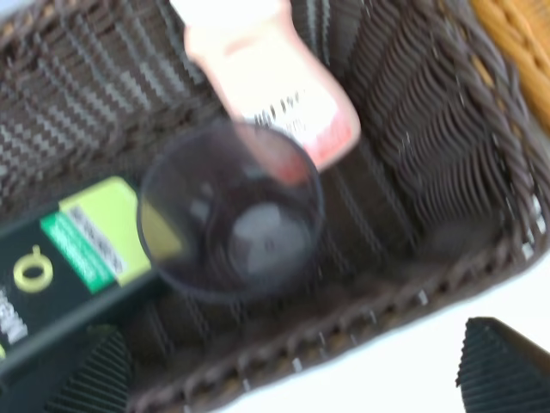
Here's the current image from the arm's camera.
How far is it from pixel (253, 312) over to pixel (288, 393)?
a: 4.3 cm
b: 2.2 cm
a
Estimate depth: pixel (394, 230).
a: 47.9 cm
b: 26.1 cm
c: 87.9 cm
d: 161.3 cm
b
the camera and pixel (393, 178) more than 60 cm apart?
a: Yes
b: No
b
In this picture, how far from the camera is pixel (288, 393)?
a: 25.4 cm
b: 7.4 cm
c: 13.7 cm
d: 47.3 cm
a
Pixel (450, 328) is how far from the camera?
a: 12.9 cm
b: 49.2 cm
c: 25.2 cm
c
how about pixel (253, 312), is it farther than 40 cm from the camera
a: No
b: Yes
a
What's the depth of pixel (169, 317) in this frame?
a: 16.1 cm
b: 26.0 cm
b
